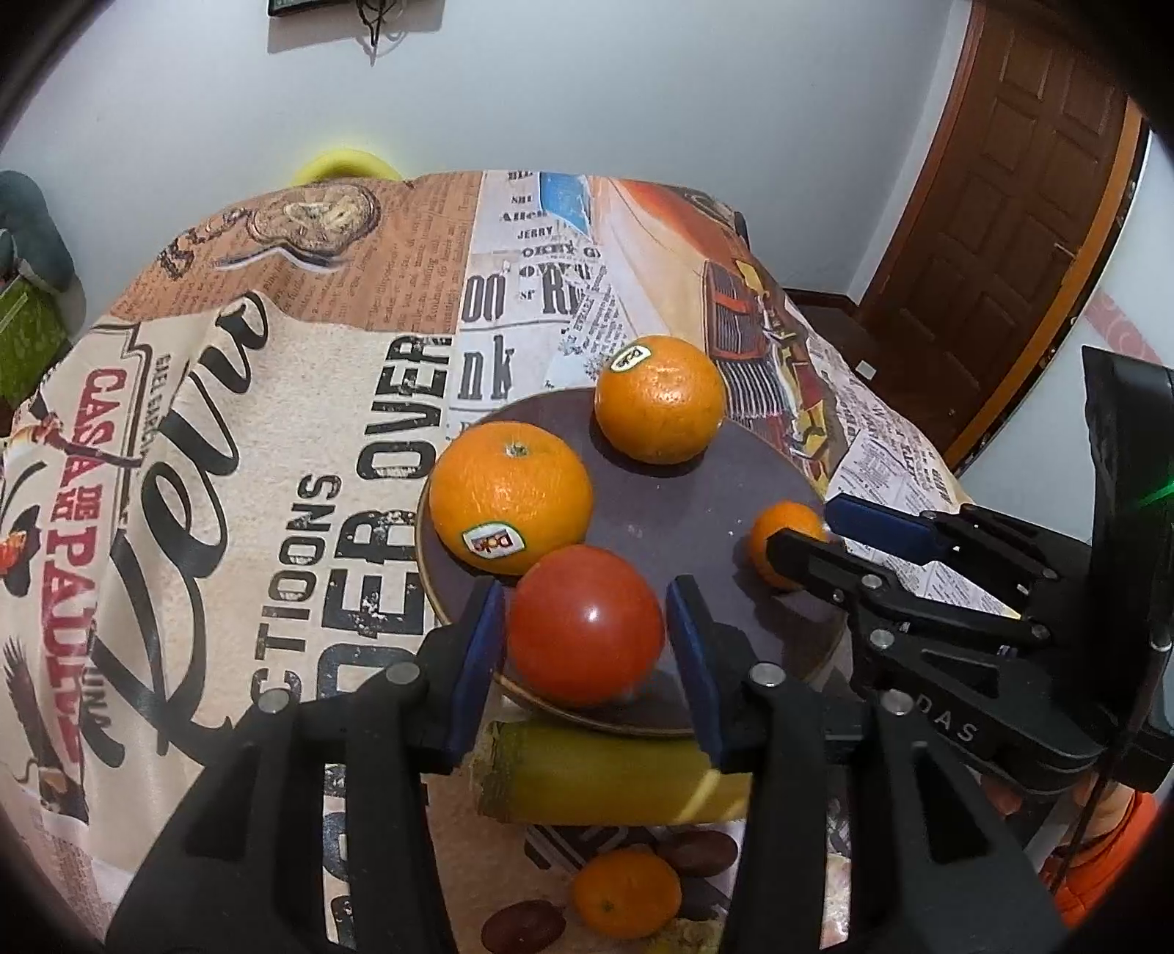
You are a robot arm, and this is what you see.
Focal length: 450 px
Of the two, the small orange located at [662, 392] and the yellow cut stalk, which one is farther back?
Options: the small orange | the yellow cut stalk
the small orange
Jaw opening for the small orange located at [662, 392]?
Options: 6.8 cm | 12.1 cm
6.8 cm
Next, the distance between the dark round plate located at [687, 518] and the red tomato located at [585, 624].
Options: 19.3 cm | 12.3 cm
12.3 cm
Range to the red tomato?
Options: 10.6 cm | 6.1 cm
10.6 cm
